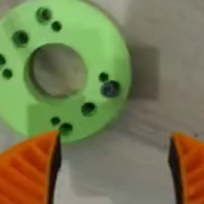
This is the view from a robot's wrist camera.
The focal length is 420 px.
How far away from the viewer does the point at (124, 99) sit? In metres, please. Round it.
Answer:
Looks like 0.25 m.
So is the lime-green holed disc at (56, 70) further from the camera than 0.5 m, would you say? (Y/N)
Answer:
N
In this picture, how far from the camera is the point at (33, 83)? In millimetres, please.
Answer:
Roughly 262 mm from the viewpoint.
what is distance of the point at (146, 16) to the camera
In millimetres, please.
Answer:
Close to 257 mm.
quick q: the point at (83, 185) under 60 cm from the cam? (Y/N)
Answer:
Y
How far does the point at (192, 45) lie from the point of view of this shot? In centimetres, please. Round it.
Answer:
I'd estimate 26 cm.
